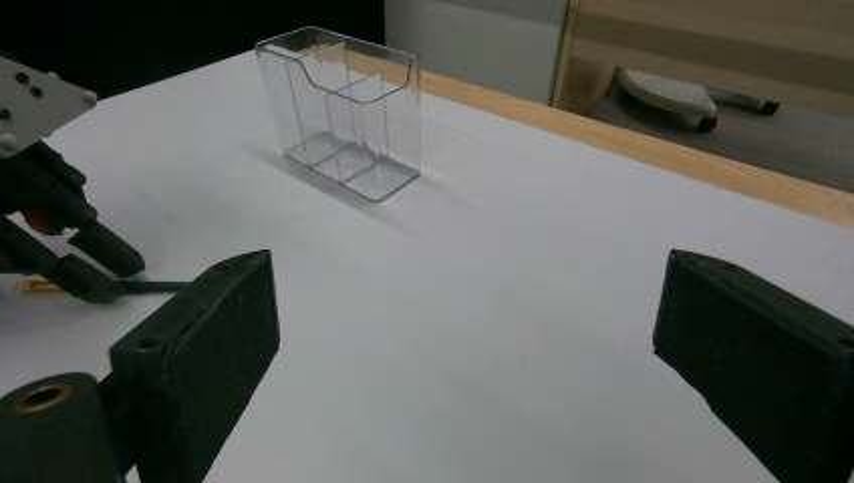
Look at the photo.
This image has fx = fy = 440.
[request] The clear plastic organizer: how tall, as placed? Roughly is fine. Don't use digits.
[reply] Ten centimetres
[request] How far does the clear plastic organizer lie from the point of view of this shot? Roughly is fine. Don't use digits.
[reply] Thirty-one centimetres
